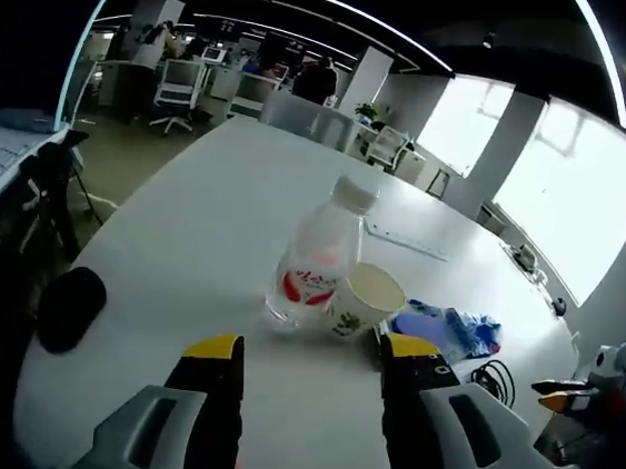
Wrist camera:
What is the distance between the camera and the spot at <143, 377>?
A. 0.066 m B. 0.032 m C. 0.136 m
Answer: C
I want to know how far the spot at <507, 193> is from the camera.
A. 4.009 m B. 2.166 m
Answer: B
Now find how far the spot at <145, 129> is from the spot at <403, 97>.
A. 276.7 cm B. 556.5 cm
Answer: B
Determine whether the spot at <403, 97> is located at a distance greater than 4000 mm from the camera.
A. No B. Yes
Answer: B
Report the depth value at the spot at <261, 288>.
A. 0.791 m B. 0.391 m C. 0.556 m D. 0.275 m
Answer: D
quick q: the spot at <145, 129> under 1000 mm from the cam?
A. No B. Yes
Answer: A
